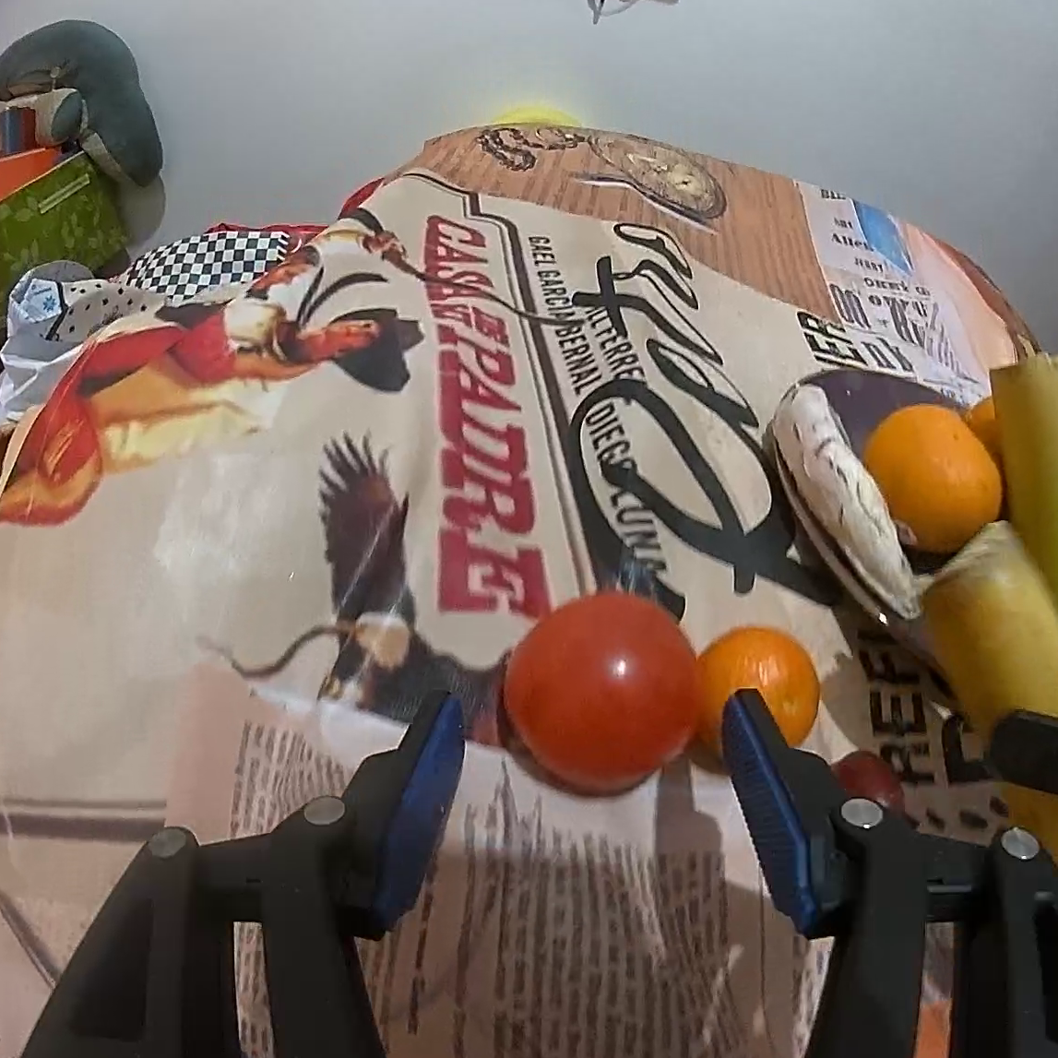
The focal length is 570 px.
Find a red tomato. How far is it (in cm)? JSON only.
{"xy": [602, 680], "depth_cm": 12.1}
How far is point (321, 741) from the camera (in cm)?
12.7
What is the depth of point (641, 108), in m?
0.92
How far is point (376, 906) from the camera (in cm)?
6.1
